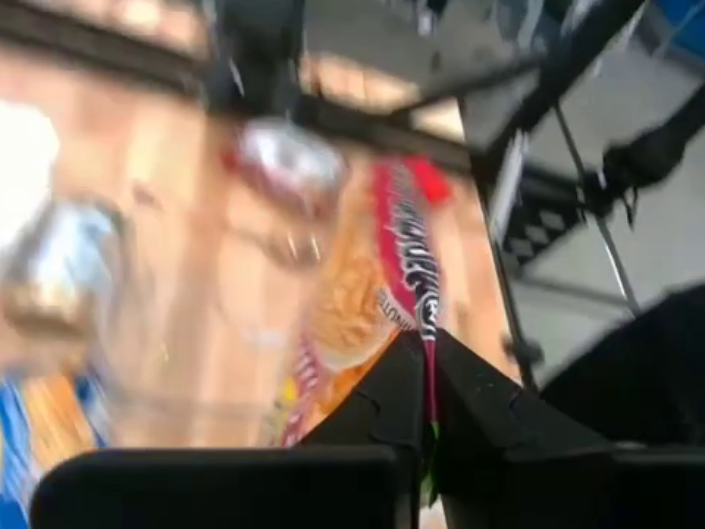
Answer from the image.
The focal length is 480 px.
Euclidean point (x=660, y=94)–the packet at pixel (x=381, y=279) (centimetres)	446
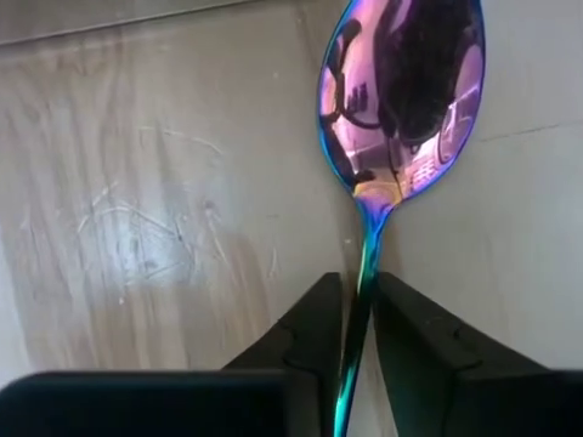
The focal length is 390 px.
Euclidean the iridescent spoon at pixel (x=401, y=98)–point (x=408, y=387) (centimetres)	7
